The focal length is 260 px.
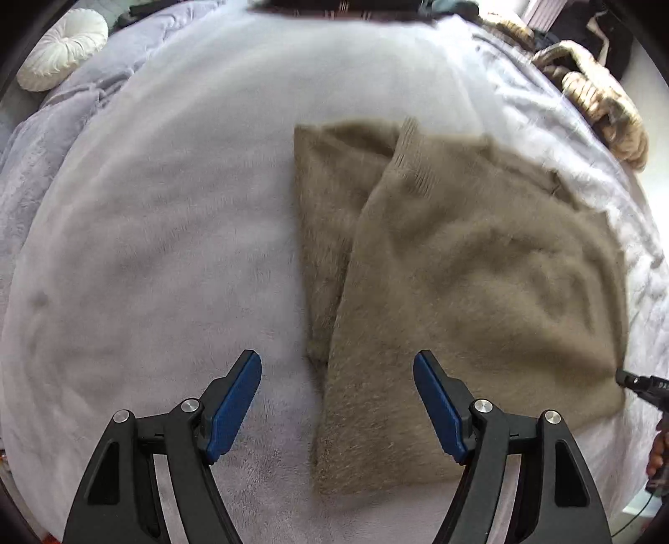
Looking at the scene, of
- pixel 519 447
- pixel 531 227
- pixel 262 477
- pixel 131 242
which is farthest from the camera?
pixel 531 227

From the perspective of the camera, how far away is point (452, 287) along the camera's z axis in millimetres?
172

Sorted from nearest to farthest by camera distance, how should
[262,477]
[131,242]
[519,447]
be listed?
[519,447] < [262,477] < [131,242]

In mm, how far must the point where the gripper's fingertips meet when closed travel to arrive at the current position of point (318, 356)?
23

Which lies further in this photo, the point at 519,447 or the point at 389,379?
the point at 389,379

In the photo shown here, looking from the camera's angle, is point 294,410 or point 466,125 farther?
point 466,125

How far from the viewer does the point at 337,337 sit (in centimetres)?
14.7

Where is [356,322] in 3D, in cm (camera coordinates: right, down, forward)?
(1.3, 2.2, 15.3)

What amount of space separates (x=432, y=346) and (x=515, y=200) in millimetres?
178

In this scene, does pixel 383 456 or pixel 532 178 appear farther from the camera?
pixel 532 178

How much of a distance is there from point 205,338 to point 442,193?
209 mm

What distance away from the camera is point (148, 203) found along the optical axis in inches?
6.44

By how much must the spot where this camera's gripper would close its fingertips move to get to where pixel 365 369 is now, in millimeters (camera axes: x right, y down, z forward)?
(18, 15, 14)

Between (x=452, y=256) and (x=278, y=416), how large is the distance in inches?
6.48

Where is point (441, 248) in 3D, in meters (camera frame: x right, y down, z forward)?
(0.079, -0.027, 0.179)

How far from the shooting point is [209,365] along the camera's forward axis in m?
0.14

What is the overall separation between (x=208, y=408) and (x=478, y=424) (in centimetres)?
8.9

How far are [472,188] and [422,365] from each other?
176 mm

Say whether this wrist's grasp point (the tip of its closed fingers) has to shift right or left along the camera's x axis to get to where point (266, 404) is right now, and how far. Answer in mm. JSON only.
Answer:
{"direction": "left", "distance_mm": 42}

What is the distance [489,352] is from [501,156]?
0.675 feet

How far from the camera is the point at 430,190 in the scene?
0.19 m

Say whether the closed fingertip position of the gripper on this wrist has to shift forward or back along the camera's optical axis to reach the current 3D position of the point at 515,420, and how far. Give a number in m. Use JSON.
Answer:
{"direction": "back", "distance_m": 0.067}

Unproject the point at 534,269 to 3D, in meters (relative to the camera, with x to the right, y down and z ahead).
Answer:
(0.183, -0.014, 0.185)

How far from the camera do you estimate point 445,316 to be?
16.6 centimetres

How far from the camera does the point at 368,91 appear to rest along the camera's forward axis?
8.31 inches

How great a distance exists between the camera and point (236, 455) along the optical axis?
0.13 metres

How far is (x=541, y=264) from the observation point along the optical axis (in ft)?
0.62
